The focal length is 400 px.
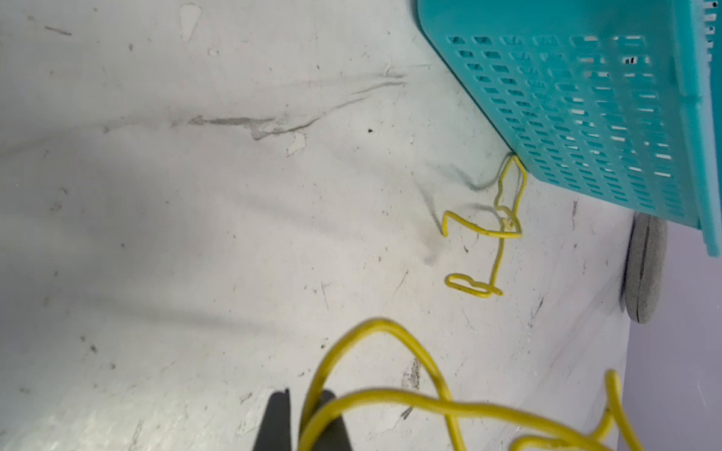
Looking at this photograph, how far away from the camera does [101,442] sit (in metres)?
0.110

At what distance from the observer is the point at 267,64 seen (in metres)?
0.136

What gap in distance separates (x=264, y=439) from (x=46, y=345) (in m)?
0.064

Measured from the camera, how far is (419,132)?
0.212 m

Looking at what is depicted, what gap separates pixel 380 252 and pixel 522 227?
6.81 inches

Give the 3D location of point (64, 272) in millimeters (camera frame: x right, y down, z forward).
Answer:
(-77, 11, 97)

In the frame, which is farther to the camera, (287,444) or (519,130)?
(519,130)

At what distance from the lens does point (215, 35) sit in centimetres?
12.0

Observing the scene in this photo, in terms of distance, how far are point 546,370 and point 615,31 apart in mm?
326

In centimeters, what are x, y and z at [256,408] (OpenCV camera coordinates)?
(-3.9, 6.2, 15.1)

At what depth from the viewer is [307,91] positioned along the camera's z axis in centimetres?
15.1

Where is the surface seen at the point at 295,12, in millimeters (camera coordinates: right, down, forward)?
(-25, -74, 143)

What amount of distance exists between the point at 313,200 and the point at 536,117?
0.450 ft

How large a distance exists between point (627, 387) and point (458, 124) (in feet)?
2.228

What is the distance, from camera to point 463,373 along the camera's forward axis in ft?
0.908

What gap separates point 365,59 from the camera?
17.5cm

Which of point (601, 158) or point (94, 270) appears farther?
point (601, 158)

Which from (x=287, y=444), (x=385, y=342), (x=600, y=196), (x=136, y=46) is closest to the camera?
(x=287, y=444)

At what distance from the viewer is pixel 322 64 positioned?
0.511ft

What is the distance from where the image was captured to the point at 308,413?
9.9 centimetres

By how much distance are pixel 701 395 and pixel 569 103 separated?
68.3 cm

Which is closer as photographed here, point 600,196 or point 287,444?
point 287,444

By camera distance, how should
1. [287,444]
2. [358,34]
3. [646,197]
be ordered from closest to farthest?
[287,444] < [358,34] < [646,197]
